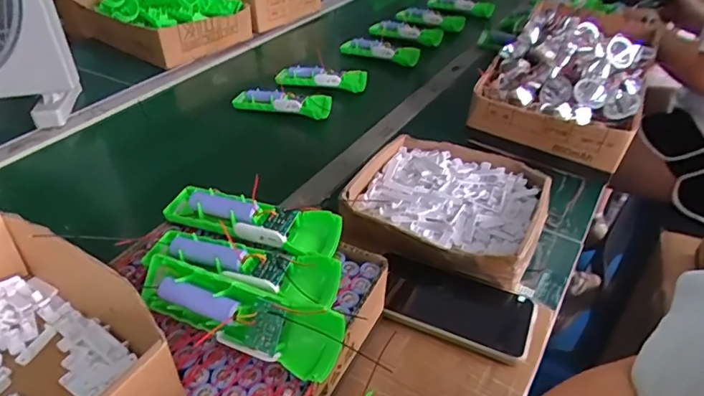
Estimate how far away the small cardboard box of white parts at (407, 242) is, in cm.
59.5
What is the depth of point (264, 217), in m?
0.446
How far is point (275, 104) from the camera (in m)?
0.818
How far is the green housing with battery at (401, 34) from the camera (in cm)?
113.2
